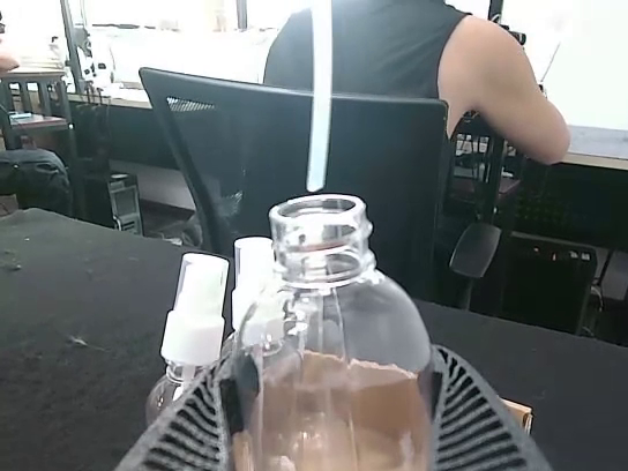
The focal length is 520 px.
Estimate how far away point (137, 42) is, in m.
2.52
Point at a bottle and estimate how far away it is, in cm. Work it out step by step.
Location: (193, 329)
Edge pixels: (163, 336), (220, 349)
Size in pixels = √((220 - 163)² + (349 - 336)²) = 58 px
Real size ≈ 2.2 cm
Depth = focal length × real size / size in pixels = 520 × 2.2 / 58 = 19.7 cm
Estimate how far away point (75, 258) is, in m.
0.59
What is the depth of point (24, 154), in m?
1.69
